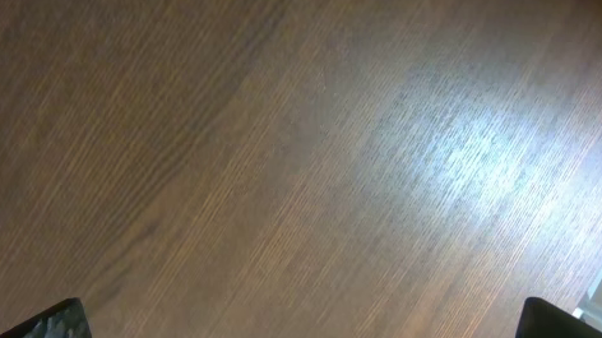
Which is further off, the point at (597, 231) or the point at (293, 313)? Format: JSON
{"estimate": "point at (597, 231)"}
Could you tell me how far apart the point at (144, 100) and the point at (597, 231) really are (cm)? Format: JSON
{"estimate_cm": 40.7}
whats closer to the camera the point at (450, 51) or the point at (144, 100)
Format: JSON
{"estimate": "point at (144, 100)"}
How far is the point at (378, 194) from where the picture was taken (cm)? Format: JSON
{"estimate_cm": 32.0}
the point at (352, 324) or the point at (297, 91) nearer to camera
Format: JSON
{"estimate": "point at (297, 91)"}
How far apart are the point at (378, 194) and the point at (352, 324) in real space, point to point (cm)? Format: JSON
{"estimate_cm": 11.0}
